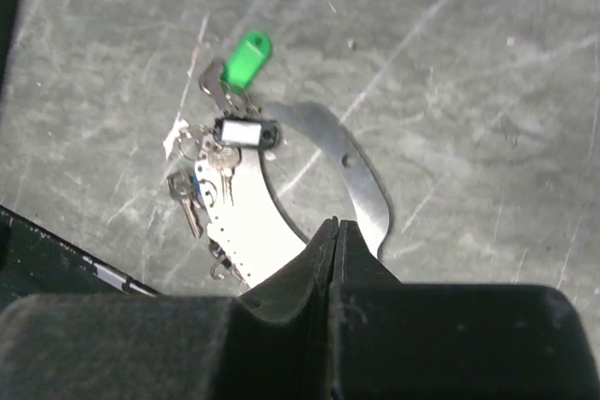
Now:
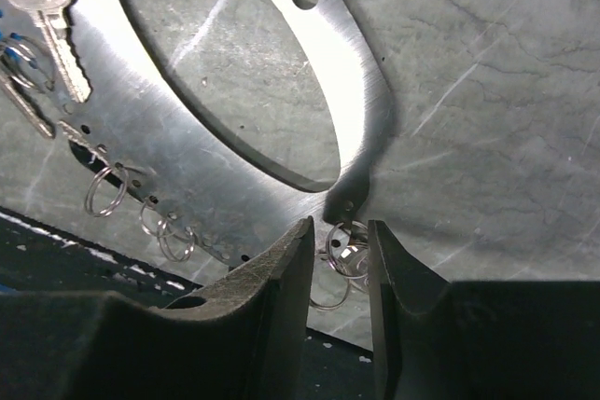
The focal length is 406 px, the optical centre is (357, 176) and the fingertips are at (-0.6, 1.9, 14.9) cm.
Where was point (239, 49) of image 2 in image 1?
[313, 187]
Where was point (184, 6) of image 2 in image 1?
[290, 167]
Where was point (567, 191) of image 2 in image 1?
[491, 267]
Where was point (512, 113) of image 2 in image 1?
[452, 219]
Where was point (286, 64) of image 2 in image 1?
[337, 195]
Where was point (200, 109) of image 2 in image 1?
[288, 219]
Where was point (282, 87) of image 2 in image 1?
[333, 206]
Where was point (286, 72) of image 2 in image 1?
[336, 198]
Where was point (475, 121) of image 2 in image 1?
[434, 224]
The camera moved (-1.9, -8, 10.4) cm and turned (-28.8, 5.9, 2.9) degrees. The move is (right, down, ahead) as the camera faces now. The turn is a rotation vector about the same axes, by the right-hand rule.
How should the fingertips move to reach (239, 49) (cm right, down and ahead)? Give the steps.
Same point in image 1: (313, 187)
Lens distortion: small
Corrected for the turn = (313, 187) rotated by (28.8, -5.9, -2.9) degrees = (256, -31)
Parallax in y = -31 - 49 = -80 px
Pixels from centre = -31 - 176 = -207 px
Depth = (focal length * move down - pixels from centre * move ahead) / parallax = (406 * (-8) - (-207) * 10.4) / (-80) = (-3248 - (-2152.8)) / (-80) = -1095.2 / (-80) = 13.7 cm
Right of the camera = (x - centre x) * depth / focal length = (239 - 357) * 13.7 / 406 = -4.0 cm
Down from the camera = (y - centre y) * depth / focal length = (49 - 176) * 13.7 / 406 = -4.3 cm
Offset = (right, down, depth) - fingertips = (-4.0, -4.3, 13.7) - (-0.6, 1.9, 14.9) = (-3.4, -6.2, -1.2) cm
Is that point where the fingertips would close? no
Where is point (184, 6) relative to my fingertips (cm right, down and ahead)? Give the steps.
Same point in image 1: (290, 167)
Lens distortion: small
Corrected for the turn = (290, 167) rotated by (28.8, -5.9, -2.9) degrees = (225, -57)
Parallax in y = -57 - 6 = -63 px
Pixels from centre = -57 - 176 = -233 px
Depth = (focal length * move down - pixels from centre * move ahead) / parallax = (406 * (-8) - (-233) * 10.4) / (-63) = (-3248 - (-2423.2)) / (-63) = -824.8 / (-63) = 13.1 cm
Right of the camera = (x - centre x) * depth / focal length = (184 - 357) * 13.1 / 406 = -5.6 cm
Down from the camera = (y - centre y) * depth / focal length = (6 - 176) * 13.1 / 406 = -5.5 cm
Offset = (right, down, depth) - fingertips = (-5.6, -5.5, 13.1) - (-0.6, 1.9, 14.9) = (-5.0, -7.4, -1.8) cm
Is that point where the fingertips would close? no
